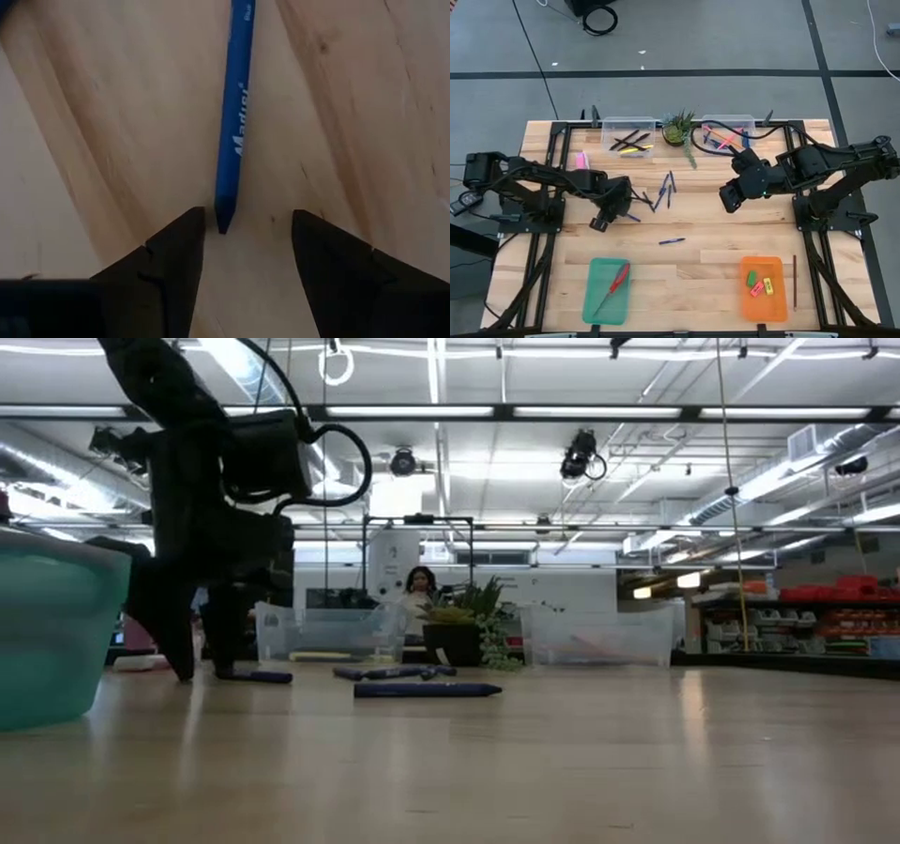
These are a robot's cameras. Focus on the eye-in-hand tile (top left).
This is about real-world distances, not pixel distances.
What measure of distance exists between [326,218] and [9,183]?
11.6 cm

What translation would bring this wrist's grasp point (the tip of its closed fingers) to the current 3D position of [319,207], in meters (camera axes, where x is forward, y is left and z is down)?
(0.000, -0.024, -0.006)

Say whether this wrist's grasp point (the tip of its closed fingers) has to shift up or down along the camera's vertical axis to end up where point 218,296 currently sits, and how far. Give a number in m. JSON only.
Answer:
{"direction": "down", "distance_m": 0.028}

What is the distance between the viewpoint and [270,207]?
0.361ft

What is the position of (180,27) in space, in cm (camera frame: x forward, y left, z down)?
(10.4, 1.5, -4.8)

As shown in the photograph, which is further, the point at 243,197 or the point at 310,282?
the point at 243,197

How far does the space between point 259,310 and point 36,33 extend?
12.7 centimetres

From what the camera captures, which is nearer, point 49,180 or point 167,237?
point 167,237

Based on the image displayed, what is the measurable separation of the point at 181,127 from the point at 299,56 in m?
0.05

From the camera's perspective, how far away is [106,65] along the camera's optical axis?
0.345 ft

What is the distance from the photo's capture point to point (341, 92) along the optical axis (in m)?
0.11

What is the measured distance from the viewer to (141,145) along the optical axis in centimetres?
10.8

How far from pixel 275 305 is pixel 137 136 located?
81 millimetres

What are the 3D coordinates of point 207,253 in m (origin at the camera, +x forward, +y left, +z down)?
(0.112, 0.006, 0.031)

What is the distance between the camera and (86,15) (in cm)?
10.4

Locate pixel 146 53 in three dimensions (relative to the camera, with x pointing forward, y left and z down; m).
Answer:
(0.105, 0.027, -0.040)

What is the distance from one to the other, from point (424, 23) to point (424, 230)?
7.3 cm

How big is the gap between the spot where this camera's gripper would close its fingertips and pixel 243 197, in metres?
0.01

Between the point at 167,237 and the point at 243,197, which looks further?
the point at 243,197

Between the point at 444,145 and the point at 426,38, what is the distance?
0.124 ft

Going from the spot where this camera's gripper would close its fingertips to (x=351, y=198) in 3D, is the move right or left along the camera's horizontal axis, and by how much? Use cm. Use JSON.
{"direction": "right", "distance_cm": 3.5}

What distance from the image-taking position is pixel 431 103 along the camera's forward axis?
106mm

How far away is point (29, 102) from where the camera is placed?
4.20 inches

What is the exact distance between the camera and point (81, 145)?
0.355 ft

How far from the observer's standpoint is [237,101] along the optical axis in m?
0.10
